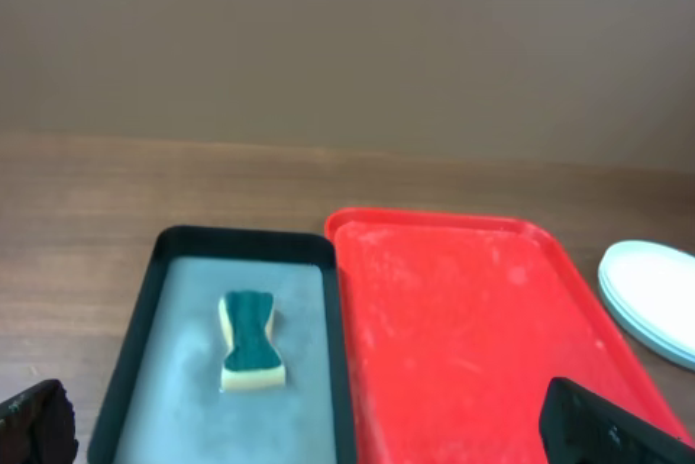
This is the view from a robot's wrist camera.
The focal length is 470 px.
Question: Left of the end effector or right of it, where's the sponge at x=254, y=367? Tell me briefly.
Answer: Measured against the claw, the sponge at x=254, y=367 lies left.

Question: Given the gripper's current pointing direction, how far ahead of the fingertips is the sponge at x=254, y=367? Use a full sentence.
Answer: Only counting the approach direction, the sponge at x=254, y=367 is forward of the fingertip plane by 9.1 inches.

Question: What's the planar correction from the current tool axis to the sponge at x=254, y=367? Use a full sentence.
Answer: Move the gripper 1.8 inches to the left and 7.7 inches down.

